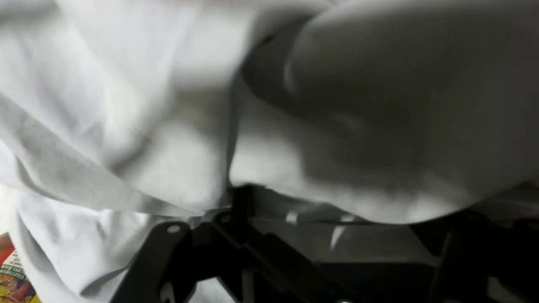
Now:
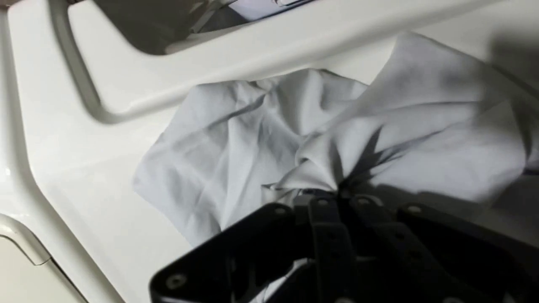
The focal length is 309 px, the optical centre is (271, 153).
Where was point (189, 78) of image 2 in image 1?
out of view
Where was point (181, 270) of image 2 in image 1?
on the gripper
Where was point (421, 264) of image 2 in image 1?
on the gripper
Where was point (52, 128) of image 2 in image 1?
out of view
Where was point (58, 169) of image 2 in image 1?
out of view
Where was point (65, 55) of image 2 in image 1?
out of view
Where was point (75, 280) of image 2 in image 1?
out of view
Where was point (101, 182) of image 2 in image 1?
out of view
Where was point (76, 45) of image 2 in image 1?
out of view
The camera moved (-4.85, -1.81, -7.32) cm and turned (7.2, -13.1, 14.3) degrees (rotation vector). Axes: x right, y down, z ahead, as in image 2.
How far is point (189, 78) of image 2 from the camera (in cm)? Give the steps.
Same point in image 1: out of view, so can't triangulate
Estimated depth ≈ 24.7 cm
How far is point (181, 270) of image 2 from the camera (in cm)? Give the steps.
Same point in image 1: it moves with the camera, so can't triangulate
Estimated depth ≈ 8.9 cm
